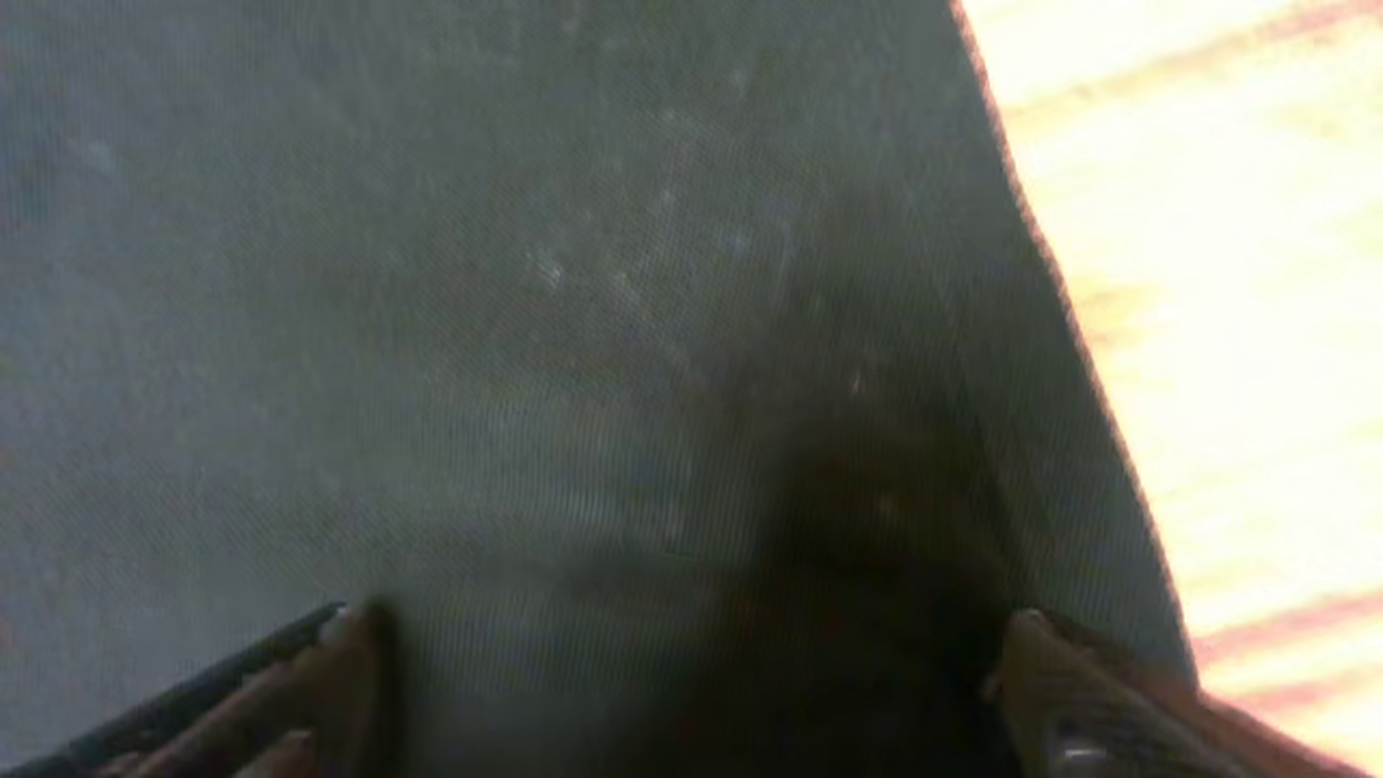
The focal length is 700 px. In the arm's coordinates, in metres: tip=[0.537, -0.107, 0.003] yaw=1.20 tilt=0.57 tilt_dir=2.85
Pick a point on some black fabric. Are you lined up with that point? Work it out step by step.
Black fabric: at (534, 331)
Spot straight below the gripper: (686, 632)
Offset right in the image ≈ -0.025 m
Offset up in the image ≈ 0.046 m
Image right, in the arm's axes = (cos(yaw), sin(yaw)) = (cos(1.20), sin(1.20)) = (0.362, 0.932)
Image up, in the arm's axes = (-sin(yaw), cos(yaw)) = (-0.932, 0.362)
Move = offset right × image right + offset up × image up = -0.025 × (0.362, 0.932) + 0.046 × (-0.932, 0.362) = (-0.052, -0.007) m
Goal = tip + move = (0.537, -0.107) + (-0.052, -0.007) = (0.485, -0.114) m
Distance to move = √((-0.052)² + (-0.007)²) = 0.052 m
Lined up (within 0.02 m)? 0.052 ≥ 0.02, so no
